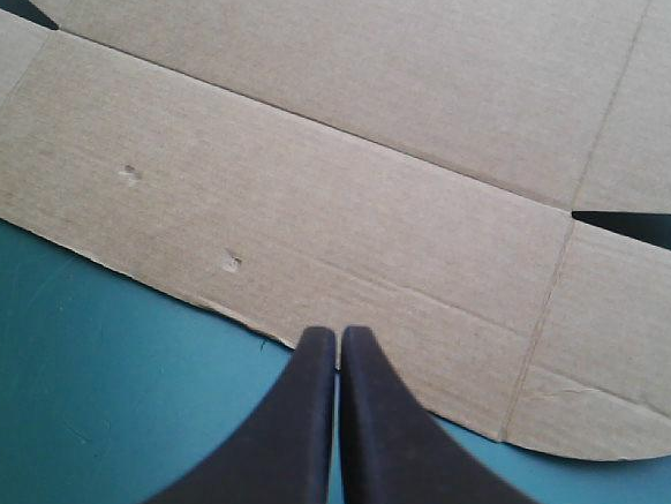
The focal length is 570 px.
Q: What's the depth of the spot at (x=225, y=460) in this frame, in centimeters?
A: 7.3
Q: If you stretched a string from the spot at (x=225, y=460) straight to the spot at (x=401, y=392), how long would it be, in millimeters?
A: 31
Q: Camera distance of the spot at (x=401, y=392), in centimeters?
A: 9.3
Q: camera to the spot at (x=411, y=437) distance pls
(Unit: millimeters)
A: 80
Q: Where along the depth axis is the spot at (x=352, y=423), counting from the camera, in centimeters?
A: 9.0
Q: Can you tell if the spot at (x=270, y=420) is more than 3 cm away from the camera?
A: Yes
